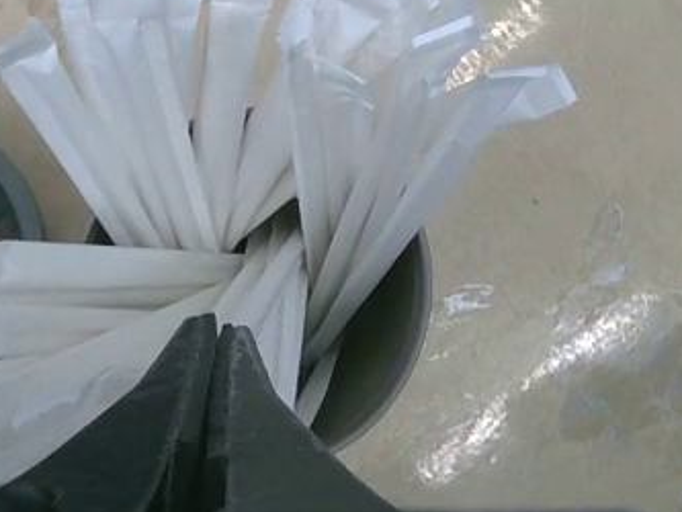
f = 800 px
(1) How far into the scene is pixel x=5, y=128, counting from the camera (cm)?
Solution: 37cm, roughly.
(2) How far into the scene is pixel x=646, y=91, counting from the camera (cm)?
Solution: 41cm, roughly.
(3) How far into the scene is pixel x=201, y=111, counting from the camera (cm)?
Solution: 19cm, roughly.
(4) How far into the scene is pixel x=478, y=437, counting from the camera (cm)?
Solution: 40cm, roughly.
(5) How far into the scene is pixel x=515, y=193, counting from the camera (cm)?
Solution: 40cm, roughly.
(6) How far into the scene is pixel x=23, y=164, counting from the camera (cm)?
Solution: 37cm, roughly.
